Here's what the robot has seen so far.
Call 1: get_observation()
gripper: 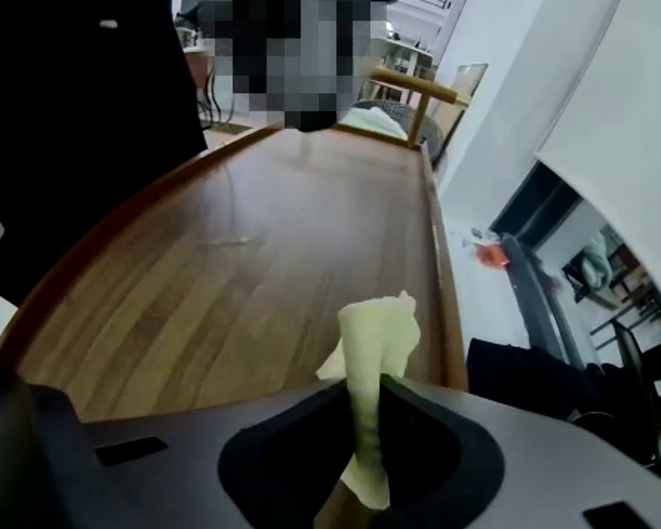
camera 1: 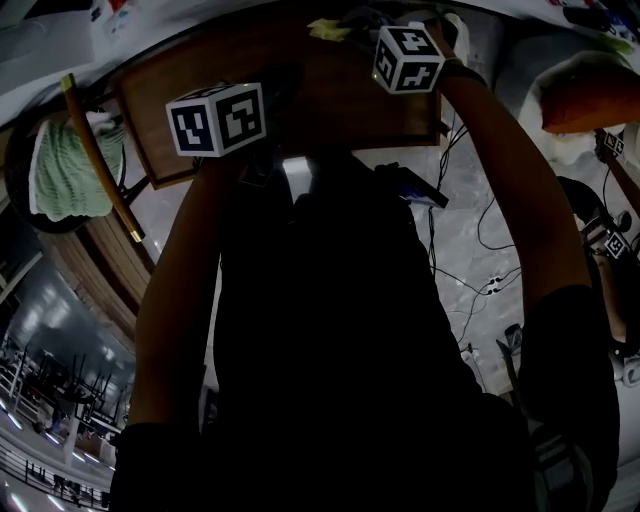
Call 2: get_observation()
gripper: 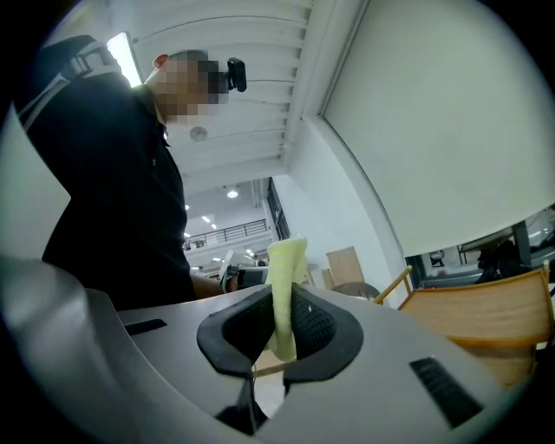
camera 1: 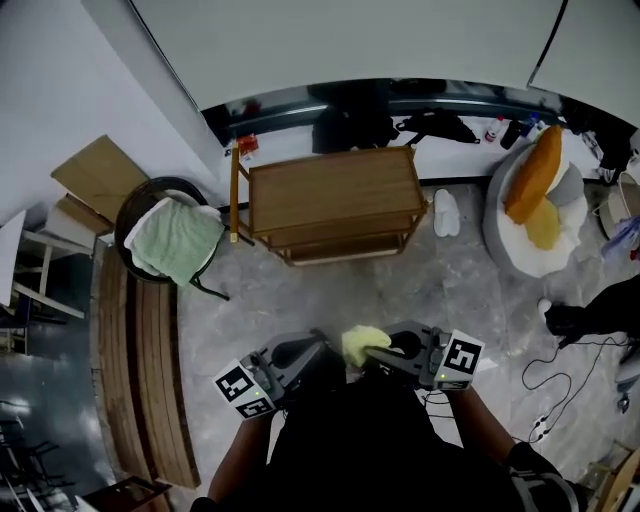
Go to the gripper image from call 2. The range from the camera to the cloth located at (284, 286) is 3.8 inches.
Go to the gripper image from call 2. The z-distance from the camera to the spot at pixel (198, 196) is 191.3 inches.
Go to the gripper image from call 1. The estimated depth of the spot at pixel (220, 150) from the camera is 10.9 inches.
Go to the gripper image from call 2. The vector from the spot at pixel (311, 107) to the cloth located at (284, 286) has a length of 73.6 inches.
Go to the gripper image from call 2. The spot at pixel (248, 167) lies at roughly 86.8 inches from the camera.
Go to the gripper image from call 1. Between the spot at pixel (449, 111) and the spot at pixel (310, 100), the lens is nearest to the spot at pixel (310, 100).
